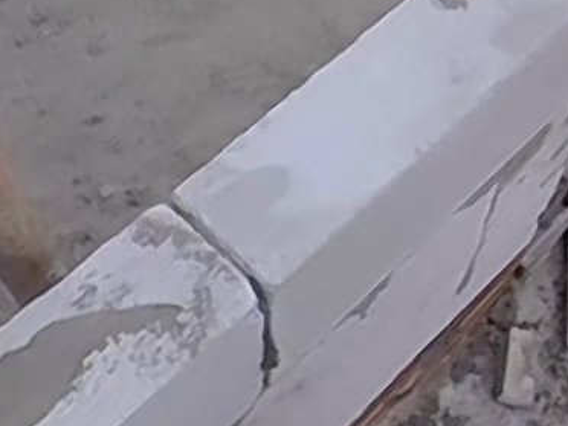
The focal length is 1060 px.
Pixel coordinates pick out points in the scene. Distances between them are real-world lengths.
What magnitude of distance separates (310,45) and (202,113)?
0.684 ft

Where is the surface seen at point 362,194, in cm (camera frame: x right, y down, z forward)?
(5.3, -1.2, 70.8)

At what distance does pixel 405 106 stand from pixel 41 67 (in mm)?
1149

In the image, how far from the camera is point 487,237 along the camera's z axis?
116.4cm

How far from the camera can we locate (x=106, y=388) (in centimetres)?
65.6

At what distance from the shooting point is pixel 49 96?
70.36 inches

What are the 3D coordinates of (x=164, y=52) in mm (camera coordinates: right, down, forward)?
(-194, -261, 1736)

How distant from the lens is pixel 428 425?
4.782 ft

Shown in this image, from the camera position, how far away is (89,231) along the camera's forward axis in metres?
1.605

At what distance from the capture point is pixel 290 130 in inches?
28.97

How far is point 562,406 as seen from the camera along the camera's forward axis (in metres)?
1.465

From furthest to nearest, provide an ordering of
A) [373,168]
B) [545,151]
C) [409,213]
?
[545,151] → [409,213] → [373,168]

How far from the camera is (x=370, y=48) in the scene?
30.50 inches

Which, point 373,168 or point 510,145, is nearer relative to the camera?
point 373,168

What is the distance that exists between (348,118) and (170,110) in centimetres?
102.7

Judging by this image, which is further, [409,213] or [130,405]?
[409,213]

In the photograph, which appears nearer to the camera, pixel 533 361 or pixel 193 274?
pixel 193 274

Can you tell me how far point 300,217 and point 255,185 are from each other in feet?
0.125

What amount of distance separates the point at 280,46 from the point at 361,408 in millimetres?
654

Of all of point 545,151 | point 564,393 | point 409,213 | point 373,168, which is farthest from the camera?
point 564,393

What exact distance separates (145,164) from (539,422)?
74.5 cm

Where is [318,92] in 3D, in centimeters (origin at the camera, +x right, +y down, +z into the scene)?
(2.5, -8.6, 75.4)

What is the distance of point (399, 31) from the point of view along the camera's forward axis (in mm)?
780
